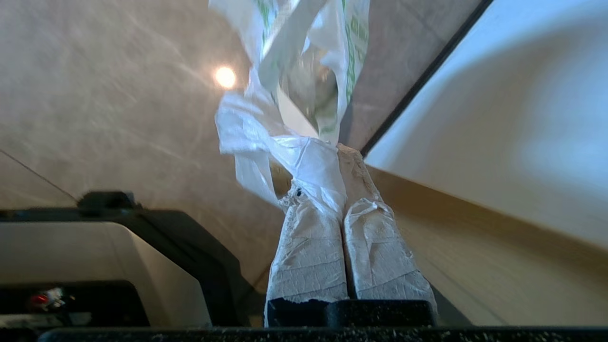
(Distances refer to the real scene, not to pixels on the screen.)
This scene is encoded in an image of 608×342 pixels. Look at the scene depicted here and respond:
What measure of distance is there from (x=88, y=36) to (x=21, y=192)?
1.174 ft

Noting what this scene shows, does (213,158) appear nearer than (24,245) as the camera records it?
No

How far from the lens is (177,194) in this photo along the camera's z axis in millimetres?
692

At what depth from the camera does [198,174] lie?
2.276 feet

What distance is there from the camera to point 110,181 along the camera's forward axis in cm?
67.1

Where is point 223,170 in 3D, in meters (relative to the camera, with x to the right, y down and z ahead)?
(-0.184, -0.004, 0.700)

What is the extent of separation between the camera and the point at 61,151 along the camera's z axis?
0.65 m

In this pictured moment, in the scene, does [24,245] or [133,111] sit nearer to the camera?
[24,245]

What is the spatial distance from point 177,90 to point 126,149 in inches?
6.66

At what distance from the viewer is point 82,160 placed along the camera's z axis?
2.163 ft

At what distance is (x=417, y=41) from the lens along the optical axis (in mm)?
728

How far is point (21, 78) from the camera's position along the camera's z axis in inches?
24.70

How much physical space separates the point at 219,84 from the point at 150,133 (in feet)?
0.60

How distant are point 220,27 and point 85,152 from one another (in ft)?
1.30

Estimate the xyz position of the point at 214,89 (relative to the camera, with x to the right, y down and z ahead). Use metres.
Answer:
(-0.198, -0.181, 0.678)

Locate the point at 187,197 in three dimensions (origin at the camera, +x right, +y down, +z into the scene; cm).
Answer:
(-26.5, 5.8, 69.6)

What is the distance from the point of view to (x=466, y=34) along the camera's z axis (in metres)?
0.69

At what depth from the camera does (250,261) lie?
73.0 cm

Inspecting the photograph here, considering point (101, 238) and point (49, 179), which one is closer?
point (101, 238)

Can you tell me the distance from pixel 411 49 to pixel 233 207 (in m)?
0.56

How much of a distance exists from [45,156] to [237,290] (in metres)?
0.51
